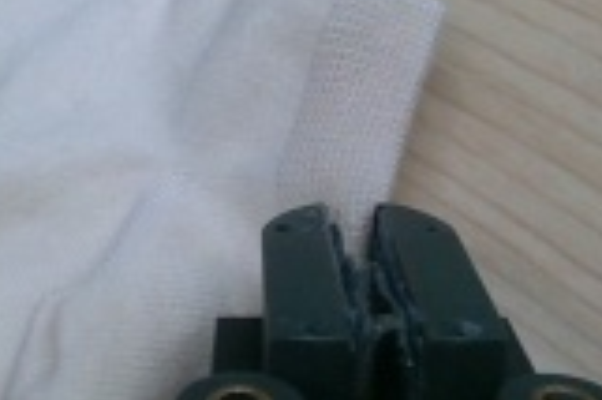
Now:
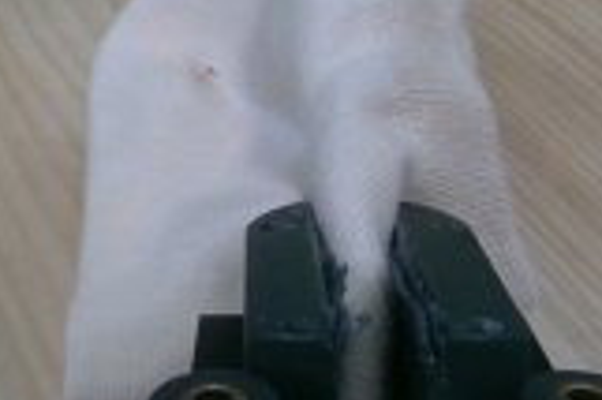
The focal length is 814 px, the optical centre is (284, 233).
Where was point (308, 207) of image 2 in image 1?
moved
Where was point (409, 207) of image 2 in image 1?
on the gripper
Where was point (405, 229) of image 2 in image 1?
on the gripper
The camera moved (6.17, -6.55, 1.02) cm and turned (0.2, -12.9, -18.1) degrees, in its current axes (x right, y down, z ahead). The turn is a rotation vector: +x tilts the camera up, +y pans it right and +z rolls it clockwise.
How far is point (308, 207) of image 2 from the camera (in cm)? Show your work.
Match in image 1: it moved, so can't triangulate
Depth: about 9.5 cm
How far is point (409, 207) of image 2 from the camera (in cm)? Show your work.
Match in image 1: it moves with the camera, so can't triangulate
Depth: about 9.6 cm
